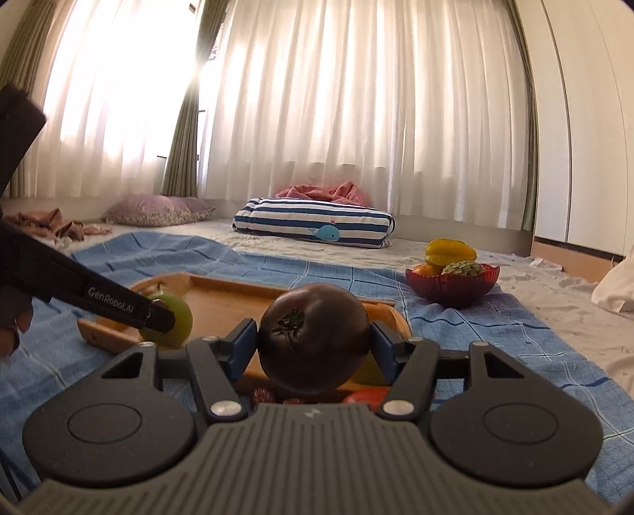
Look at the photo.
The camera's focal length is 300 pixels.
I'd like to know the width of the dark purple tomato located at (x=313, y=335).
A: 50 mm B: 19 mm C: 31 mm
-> A
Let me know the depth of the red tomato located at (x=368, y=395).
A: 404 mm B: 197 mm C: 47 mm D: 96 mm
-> B
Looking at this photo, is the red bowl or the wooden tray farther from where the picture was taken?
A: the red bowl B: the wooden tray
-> A
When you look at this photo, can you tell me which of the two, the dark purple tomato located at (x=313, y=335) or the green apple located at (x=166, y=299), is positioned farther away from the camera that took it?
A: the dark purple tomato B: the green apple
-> B
